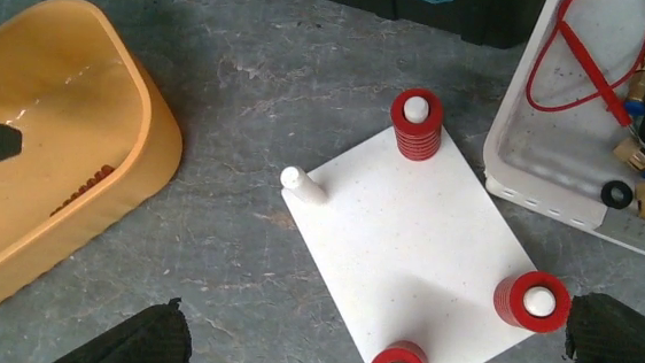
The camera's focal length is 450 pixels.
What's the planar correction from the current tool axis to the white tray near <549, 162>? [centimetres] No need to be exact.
Go 12 cm right and 6 cm down.

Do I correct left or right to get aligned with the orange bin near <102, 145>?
Should be left.

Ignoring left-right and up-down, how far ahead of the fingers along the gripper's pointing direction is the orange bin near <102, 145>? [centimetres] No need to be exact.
Looks like 25 cm.

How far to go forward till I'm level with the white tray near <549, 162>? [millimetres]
Approx. 202 mm.

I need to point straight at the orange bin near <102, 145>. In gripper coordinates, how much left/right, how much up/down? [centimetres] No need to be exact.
Move 21 cm left and 7 cm down.

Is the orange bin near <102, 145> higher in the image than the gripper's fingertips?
Yes.

